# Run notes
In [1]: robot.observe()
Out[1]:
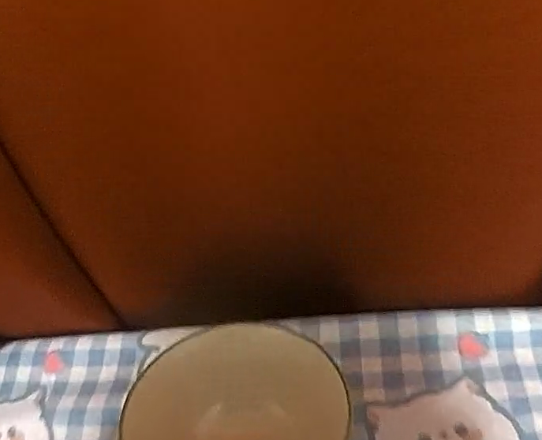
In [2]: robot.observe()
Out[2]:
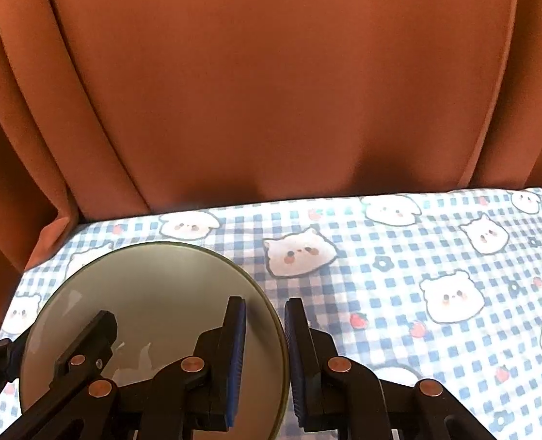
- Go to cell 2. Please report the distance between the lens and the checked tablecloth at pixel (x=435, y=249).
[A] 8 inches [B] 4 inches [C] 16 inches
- C
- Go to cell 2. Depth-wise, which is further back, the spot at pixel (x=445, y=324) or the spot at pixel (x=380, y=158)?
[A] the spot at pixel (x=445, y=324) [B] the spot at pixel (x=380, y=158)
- B
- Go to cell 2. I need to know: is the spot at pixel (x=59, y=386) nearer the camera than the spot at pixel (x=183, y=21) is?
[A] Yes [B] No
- A
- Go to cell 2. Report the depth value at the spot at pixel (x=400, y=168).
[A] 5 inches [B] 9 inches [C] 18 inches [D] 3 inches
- C
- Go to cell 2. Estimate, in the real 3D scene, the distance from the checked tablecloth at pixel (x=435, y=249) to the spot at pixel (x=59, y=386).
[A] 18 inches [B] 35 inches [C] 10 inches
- A
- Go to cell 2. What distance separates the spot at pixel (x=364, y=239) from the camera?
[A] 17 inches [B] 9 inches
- A
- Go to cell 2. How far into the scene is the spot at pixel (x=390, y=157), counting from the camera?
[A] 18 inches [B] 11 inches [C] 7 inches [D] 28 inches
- A
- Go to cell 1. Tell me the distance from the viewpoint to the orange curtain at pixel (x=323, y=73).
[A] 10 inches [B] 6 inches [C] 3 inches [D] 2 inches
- A
